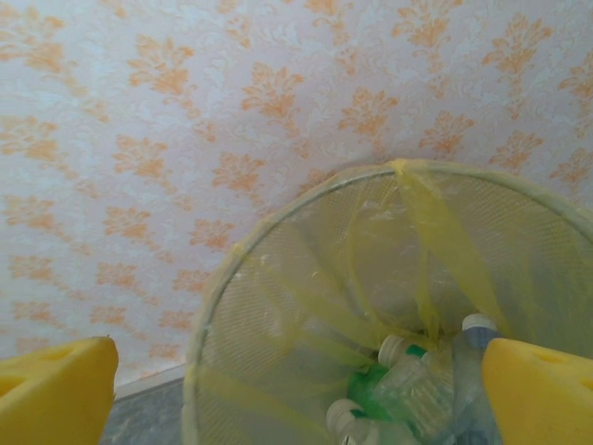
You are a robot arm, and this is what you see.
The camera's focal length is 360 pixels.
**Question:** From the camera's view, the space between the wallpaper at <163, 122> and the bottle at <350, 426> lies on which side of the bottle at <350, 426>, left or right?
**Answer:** Left

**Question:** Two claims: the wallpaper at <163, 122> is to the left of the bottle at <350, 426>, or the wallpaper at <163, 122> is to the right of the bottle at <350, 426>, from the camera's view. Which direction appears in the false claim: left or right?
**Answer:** Right

